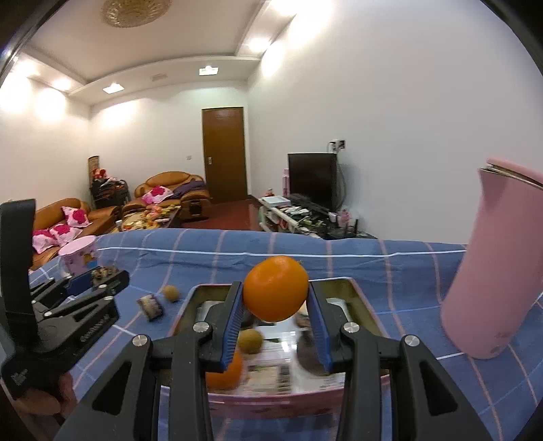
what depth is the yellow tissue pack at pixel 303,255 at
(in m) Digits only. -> Not in frame.
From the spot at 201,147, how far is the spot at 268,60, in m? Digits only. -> 2.20
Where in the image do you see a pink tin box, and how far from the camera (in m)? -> 272,402, 0.11 m
